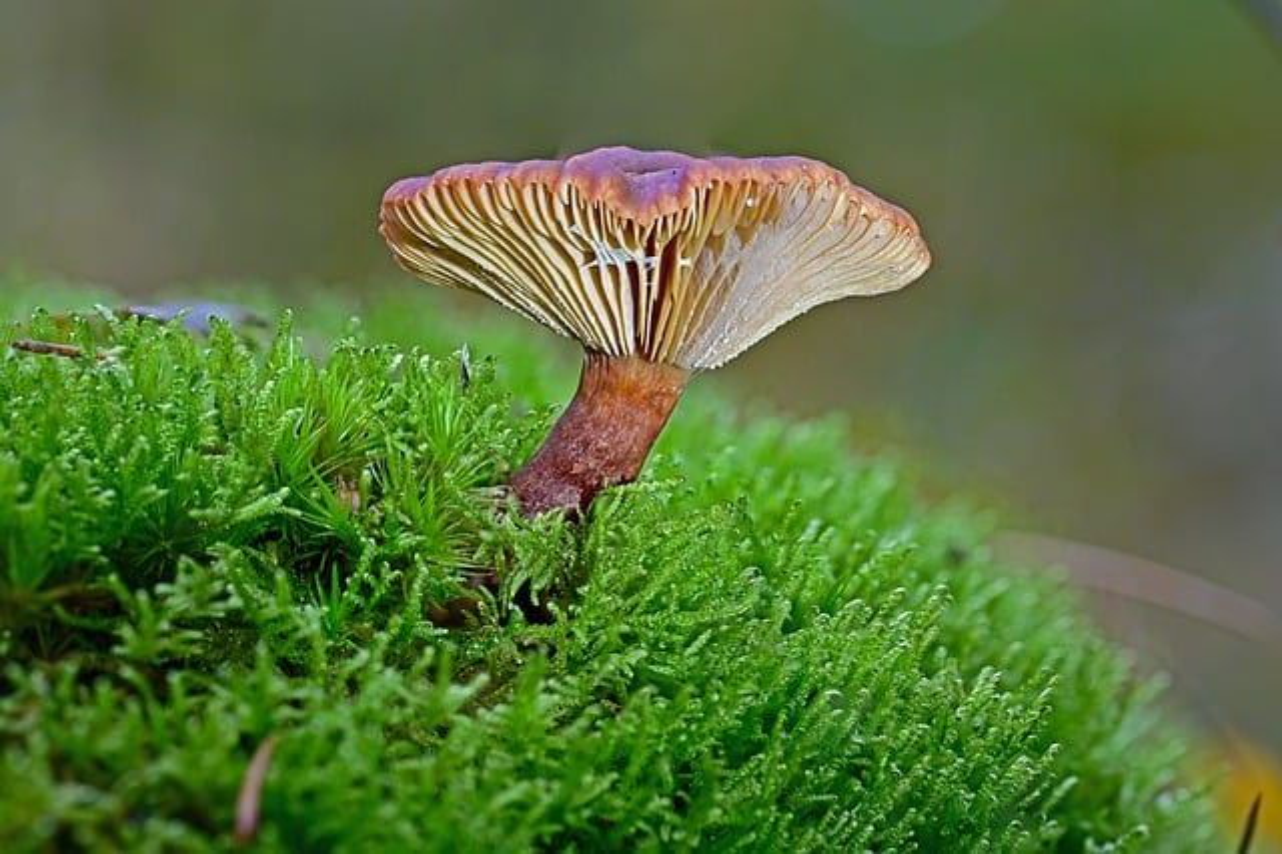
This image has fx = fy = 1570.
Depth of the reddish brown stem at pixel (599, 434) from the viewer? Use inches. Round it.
About 6 in.

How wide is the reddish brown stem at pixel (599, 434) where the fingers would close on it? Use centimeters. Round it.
Maybe 1 cm.

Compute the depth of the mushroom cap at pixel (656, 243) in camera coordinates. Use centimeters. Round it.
Around 15 cm.

